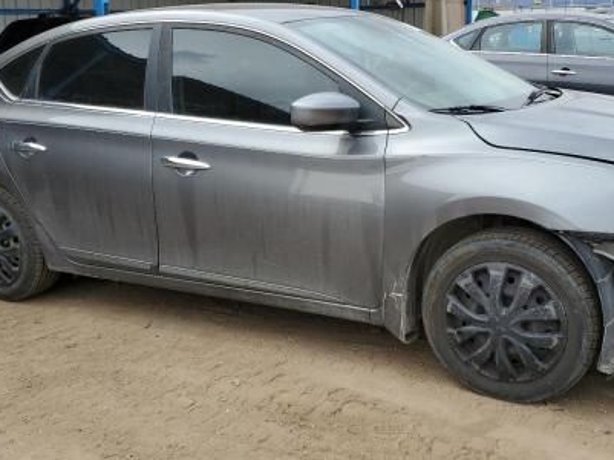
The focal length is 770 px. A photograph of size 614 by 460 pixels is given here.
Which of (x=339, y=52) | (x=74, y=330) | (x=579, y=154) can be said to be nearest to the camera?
(x=579, y=154)

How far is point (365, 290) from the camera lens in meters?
3.31

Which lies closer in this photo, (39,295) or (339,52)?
(339,52)

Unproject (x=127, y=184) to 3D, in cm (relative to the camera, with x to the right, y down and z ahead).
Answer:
(-89, -22, 384)

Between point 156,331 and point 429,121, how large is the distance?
5.96ft

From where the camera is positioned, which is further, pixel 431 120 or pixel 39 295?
pixel 39 295

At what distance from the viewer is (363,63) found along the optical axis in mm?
3445

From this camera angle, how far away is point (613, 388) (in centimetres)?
325

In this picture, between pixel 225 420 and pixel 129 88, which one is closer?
pixel 225 420

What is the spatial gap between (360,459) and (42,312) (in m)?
2.33

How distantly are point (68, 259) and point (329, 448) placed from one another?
2.02m

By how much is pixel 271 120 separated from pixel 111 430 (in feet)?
4.85

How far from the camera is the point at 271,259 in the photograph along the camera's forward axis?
3.50 metres

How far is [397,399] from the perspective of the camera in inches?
127

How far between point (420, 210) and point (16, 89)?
2514 mm

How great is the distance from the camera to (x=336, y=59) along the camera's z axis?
11.0 ft

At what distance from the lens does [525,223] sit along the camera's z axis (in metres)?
3.02

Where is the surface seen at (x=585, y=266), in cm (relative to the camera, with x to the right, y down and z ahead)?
(105, 13, 287)

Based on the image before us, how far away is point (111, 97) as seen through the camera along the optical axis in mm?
3970

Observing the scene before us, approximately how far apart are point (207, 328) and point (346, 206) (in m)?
1.19

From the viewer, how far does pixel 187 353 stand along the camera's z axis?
3.74m

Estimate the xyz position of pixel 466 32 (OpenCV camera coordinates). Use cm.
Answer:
(188, -232, 900)

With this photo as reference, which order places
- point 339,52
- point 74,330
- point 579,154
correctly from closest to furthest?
point 579,154 → point 339,52 → point 74,330
